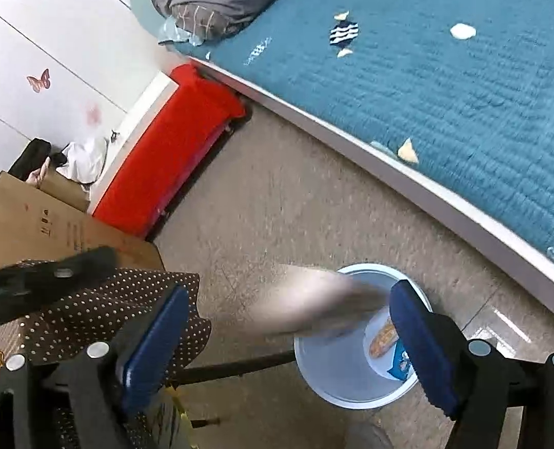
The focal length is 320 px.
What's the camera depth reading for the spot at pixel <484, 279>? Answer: 593 mm.
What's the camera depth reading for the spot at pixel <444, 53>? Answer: 362 mm.
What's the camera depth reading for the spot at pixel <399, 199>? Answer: 797 mm.
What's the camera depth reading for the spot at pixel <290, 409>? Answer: 760 mm.
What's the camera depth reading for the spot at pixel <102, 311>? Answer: 327 mm.
